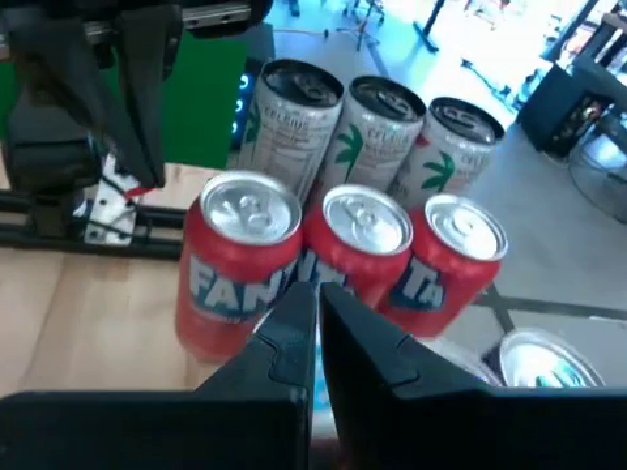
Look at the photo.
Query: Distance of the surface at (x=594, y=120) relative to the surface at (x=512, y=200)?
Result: Around 109.6 cm.
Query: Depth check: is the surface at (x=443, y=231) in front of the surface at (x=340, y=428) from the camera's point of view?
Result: No.
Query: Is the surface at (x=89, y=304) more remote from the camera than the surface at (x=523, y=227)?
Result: No.
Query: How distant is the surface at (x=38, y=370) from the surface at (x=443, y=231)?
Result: Around 37.6 cm.
